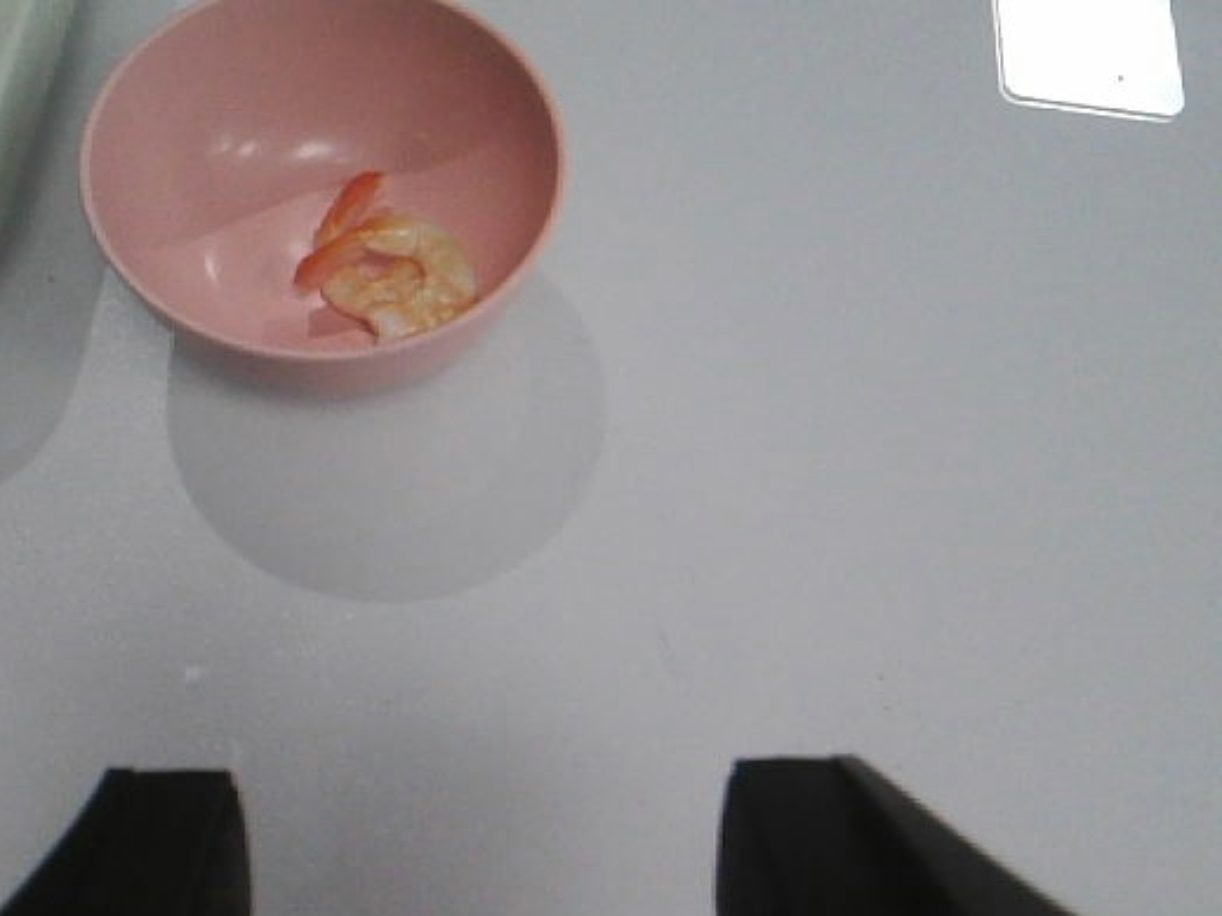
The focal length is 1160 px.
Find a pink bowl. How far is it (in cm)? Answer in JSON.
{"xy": [241, 116], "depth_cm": 36.0}
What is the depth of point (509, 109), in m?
0.35
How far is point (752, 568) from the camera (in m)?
0.34
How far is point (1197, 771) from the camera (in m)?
0.33
